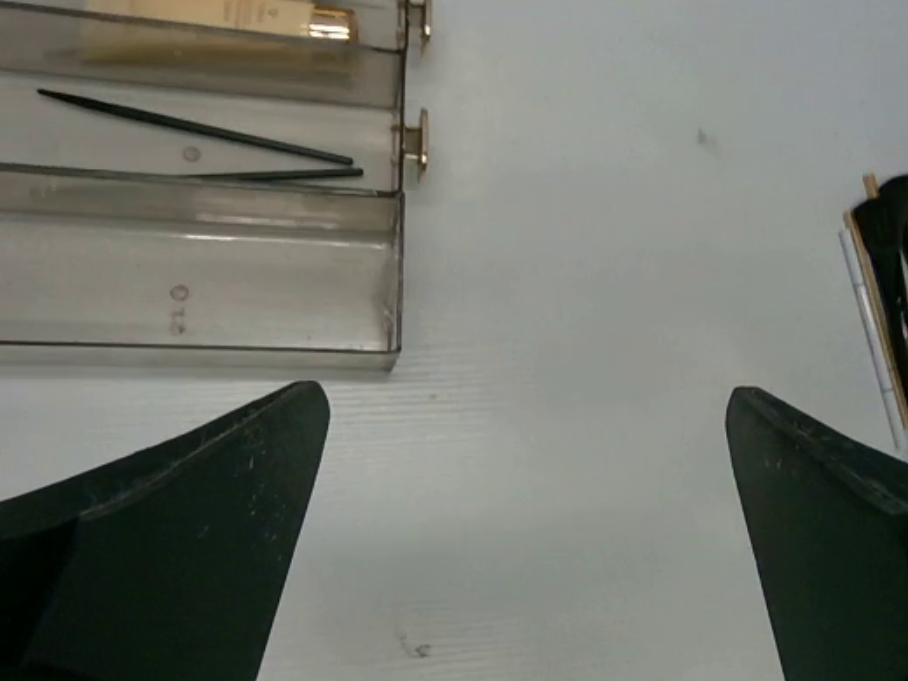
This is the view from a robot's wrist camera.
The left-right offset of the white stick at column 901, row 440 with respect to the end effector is 0.23 meters right.
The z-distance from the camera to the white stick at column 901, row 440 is 0.44 meters.
